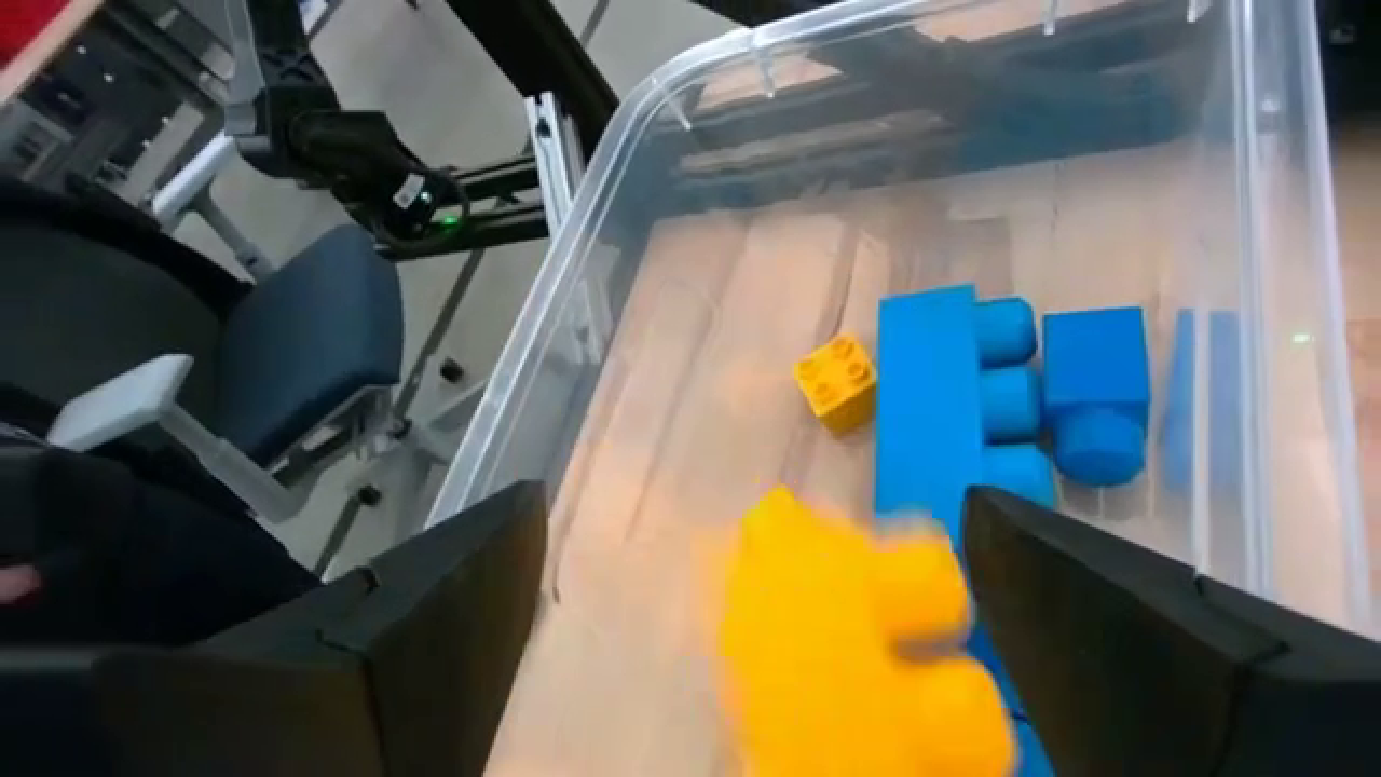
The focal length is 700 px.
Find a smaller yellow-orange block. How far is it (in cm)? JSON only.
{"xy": [836, 376], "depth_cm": 30.3}
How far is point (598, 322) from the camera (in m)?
0.418
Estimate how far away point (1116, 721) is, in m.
0.073
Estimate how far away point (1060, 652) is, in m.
0.082
